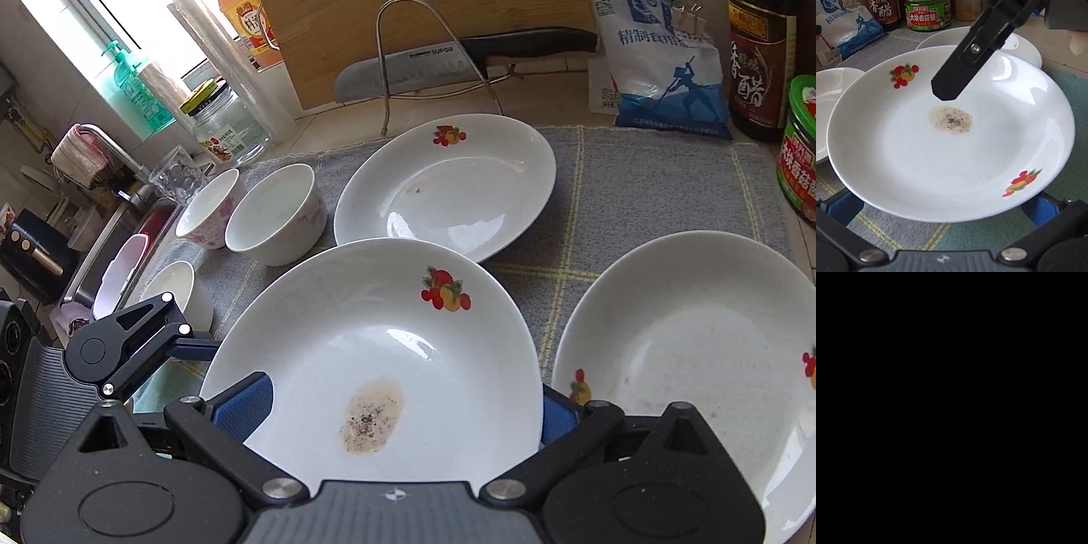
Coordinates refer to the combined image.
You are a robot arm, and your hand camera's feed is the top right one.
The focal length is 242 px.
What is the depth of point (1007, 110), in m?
0.186
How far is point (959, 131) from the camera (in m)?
0.180
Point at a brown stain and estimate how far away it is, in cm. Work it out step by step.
Position in the image: (950, 121)
Edge pixels: (929, 114), (971, 125)
Span in pixels = sqrt((971 - 929)^2 + (125 - 114)^2) = 43 px
True span: about 3.4 cm
Depth = focal length * true span / span in pixels = 242 * 3.4 / 43 = 19.1 cm
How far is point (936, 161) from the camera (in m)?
0.161
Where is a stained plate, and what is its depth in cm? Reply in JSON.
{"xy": [946, 155], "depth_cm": 16.3}
